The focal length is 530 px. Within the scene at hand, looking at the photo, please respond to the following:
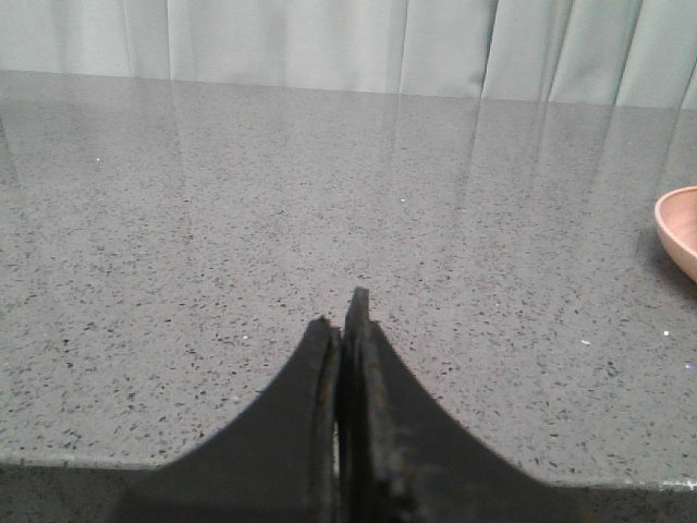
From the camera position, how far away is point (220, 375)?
0.722 feet

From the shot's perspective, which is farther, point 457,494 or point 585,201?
point 585,201

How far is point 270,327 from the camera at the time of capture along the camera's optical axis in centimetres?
25.1

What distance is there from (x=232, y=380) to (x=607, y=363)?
0.536ft

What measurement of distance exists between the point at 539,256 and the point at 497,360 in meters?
0.112

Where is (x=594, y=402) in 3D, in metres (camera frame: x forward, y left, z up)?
(0.217, -0.098, -0.066)

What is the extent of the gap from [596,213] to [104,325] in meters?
0.333

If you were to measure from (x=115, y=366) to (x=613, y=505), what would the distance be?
19.5 cm

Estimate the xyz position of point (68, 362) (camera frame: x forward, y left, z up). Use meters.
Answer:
(0.223, 0.117, -0.052)

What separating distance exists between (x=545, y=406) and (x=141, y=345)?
17.1cm

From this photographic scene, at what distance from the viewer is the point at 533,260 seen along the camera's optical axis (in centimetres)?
32.3

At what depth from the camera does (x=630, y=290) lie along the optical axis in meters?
0.297

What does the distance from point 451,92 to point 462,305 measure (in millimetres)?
532

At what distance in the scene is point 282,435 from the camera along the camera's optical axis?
6.6cm

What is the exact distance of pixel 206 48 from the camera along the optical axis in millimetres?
721

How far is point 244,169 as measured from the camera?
0.440m

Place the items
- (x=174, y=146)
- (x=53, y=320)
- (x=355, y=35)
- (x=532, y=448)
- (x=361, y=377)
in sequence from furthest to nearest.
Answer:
1. (x=355, y=35)
2. (x=174, y=146)
3. (x=53, y=320)
4. (x=532, y=448)
5. (x=361, y=377)

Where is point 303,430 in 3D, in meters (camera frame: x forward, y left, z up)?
(0.067, 0.006, -0.024)

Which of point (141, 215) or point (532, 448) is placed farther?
point (141, 215)

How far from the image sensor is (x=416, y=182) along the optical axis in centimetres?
43.4

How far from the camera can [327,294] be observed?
10.94 inches

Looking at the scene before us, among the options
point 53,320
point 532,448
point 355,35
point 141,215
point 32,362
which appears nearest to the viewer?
point 532,448

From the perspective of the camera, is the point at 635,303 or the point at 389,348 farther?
the point at 635,303
